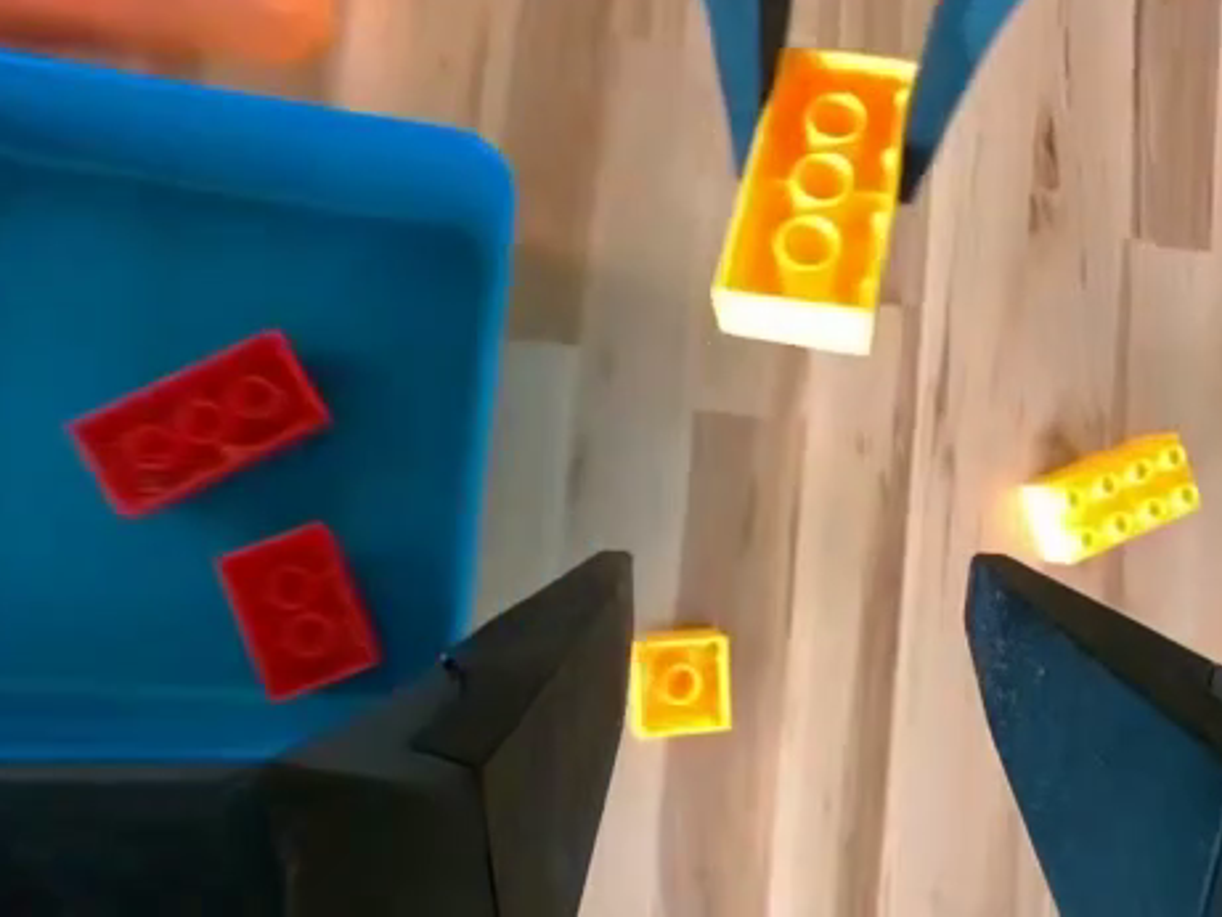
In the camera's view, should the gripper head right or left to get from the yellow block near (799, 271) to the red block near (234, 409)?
Left
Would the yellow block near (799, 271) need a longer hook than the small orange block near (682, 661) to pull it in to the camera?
No
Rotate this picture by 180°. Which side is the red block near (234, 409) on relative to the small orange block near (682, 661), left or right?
Right
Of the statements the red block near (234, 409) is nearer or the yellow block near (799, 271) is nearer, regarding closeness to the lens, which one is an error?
The red block is nearer
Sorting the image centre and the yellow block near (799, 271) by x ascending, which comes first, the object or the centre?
The centre
